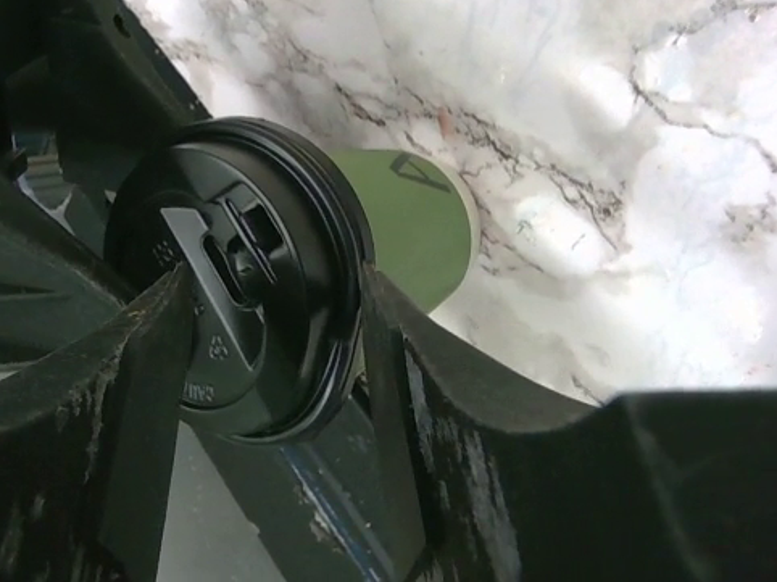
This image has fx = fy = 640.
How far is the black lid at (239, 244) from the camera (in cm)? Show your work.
Actual size ≈ 8.1 cm
Edges: (185, 132), (325, 421)
Size in pixels = √((325 - 185)² + (421 - 132)²) = 321 px
Distance from the camera = focal length × actual size / size in pixels = 640 × 8.1 / 321 = 16.1 cm
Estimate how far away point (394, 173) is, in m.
0.21
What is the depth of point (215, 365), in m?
0.16
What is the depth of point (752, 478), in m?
0.03
